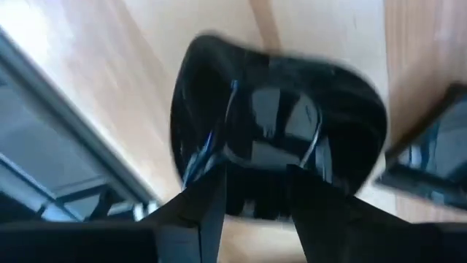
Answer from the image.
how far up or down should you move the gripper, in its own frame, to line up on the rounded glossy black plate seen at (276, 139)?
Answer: Up by 2 cm
